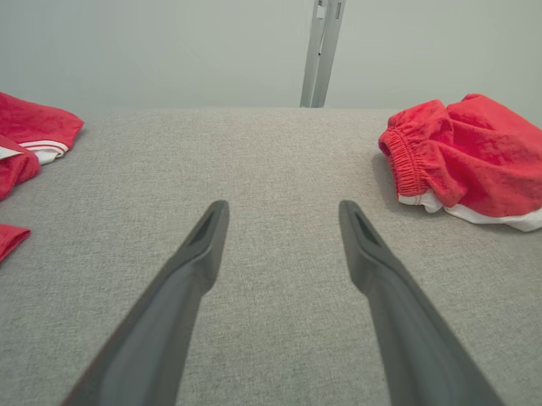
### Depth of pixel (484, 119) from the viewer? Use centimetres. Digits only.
24.9

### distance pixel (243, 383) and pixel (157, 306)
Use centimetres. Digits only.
11.7

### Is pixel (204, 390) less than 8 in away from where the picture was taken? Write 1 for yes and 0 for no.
1

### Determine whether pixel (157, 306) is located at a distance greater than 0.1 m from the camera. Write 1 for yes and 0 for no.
0

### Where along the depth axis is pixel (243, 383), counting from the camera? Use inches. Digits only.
6.1

